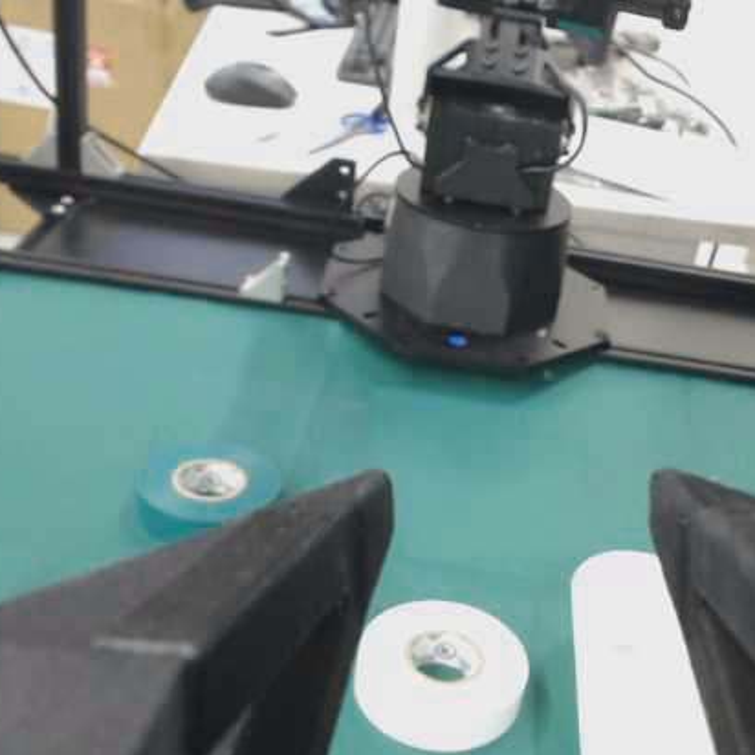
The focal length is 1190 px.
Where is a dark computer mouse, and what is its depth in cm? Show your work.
Pixel: (250, 83)
Edges: (206, 79), (295, 90)
Size in pixels = √((295 − 206)² + (90 − 79)²) = 90 px
Real size ≈ 9.8 cm
Distance from the camera = focal length × real size / size in pixels = 1190 × 9.8 / 90 = 129.6 cm
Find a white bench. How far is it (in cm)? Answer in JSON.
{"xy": [677, 184], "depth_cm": 133.6}
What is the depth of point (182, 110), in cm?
126.7
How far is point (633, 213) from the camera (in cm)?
124.7
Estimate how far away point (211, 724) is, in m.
0.095
